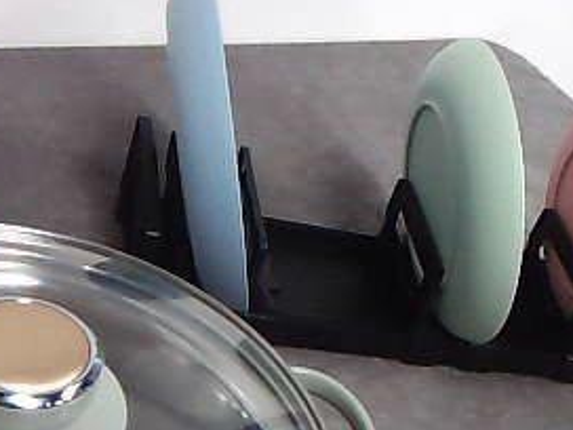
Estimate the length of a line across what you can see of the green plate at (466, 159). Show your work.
Actual size ≈ 19.1 cm
Edge pixels: (464, 41), (464, 338)
Size in pixels = 338 - 41 = 297 px
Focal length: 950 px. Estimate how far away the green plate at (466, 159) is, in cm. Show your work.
Depth = focal length · actual size / size in pixels = 950 · 19.1 / 297 = 61.1 cm
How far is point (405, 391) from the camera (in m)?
0.643
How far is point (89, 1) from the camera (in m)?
0.784
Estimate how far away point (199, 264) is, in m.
0.529
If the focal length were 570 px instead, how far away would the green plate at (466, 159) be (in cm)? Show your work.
Depth = focal length · actual size / size in pixels = 570 · 19.1 / 297 = 36.7 cm
